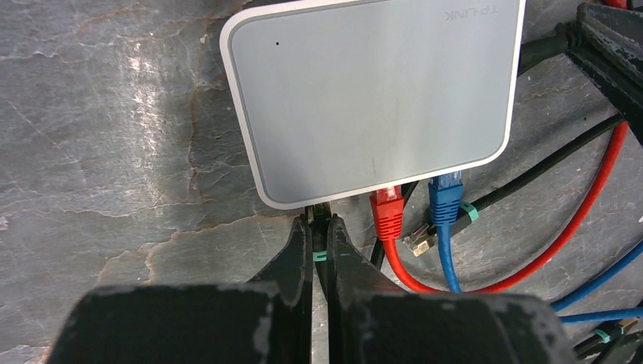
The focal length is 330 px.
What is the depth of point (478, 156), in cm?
13.0
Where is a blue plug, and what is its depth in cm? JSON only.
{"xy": [446, 199], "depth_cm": 14.9}
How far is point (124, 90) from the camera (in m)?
0.117
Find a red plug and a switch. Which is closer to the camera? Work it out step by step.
Red plug: pixel (388, 209), depth ≈ 14.4 cm
Switch: pixel (371, 98), depth ≈ 11.3 cm
Depths: 11.3 < 14.4
Closer: switch
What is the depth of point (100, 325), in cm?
3.1
